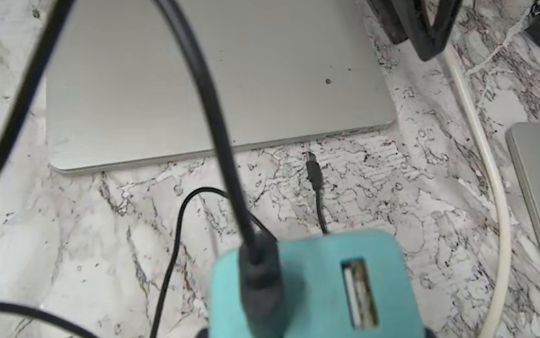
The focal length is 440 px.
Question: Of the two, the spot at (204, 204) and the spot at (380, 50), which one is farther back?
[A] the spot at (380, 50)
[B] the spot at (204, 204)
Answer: [A] the spot at (380, 50)

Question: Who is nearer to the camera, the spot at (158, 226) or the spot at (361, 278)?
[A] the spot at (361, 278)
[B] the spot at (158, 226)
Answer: [A] the spot at (361, 278)

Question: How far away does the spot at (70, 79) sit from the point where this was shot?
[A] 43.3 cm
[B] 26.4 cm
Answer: [B] 26.4 cm

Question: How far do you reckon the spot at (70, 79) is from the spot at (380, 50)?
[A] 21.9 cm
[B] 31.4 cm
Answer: [A] 21.9 cm

